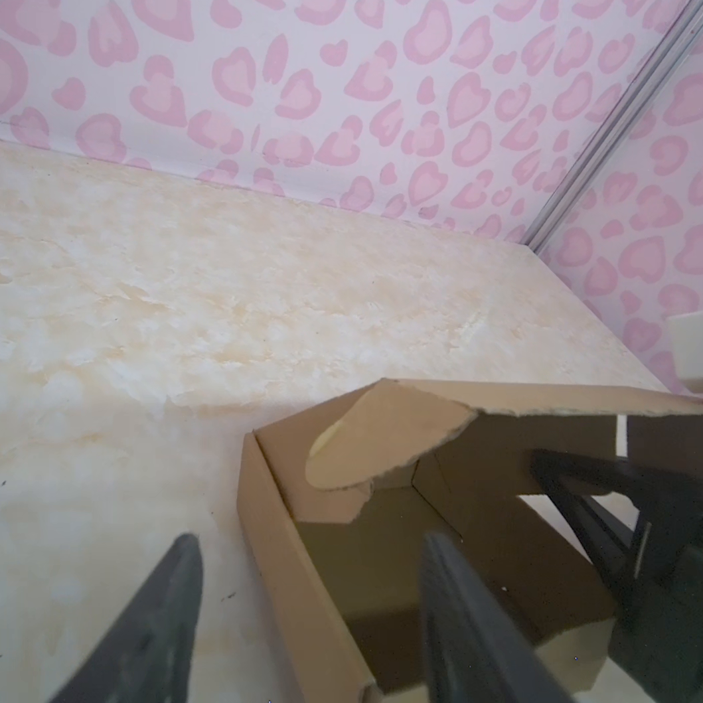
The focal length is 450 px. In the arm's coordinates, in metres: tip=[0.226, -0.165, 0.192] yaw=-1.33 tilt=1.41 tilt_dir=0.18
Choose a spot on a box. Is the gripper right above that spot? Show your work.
Box: pixel (402, 461)
Where the gripper would land: below the image
Gap right in the image: about 0.048 m
Gap up in the image: about 0.053 m
Image right, in the arm's axes = (cos(yaw), sin(yaw)) = (cos(-1.33), sin(-1.33)) = (0.238, -0.971)
Image up, in the arm's axes = (-sin(yaw), cos(yaw)) = (0.971, 0.238)
Move = gap right * image right + gap up * image up = 0.048 * (0.238, -0.971) + 0.053 * (0.971, 0.238) = (0.063, -0.034) m
New position = tip + move = (0.226, -0.165) + (0.063, -0.034) = (0.289, -0.199) m
Length of the move = sqrt(0.063^2 + (-0.034)^2) = 0.072 m
Lined up (within 0.02 m)? 0.072 >= 0.02, so no
